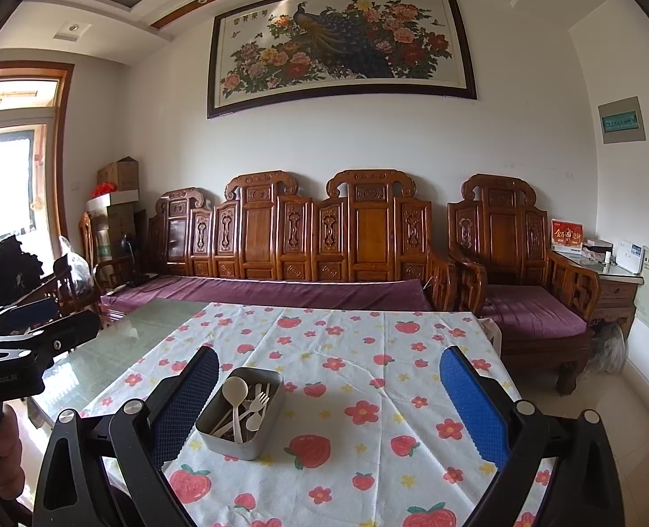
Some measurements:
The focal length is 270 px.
### Estimate the camera's range to pixel (x=340, y=373).
0.62 meters.

### Any idea how far pixel (x=340, y=373) is from pixel (x=478, y=102)?
1.69 meters.

### Who is nearer to the camera, pixel (x=302, y=454) or pixel (x=478, y=102)?
Pixel (x=302, y=454).

### distance from camera to pixel (x=529, y=171)?
1.29 meters.

### Give the depth of pixel (x=317, y=282) relative to the camera.
1.57 meters.

